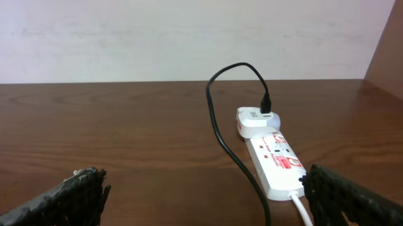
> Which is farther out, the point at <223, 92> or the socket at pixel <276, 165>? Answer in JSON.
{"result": "point at <223, 92>"}
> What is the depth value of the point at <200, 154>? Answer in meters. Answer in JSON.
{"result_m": 0.348}
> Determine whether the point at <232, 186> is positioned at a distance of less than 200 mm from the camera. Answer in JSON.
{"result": false}
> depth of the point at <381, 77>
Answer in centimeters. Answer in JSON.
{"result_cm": 58.8}
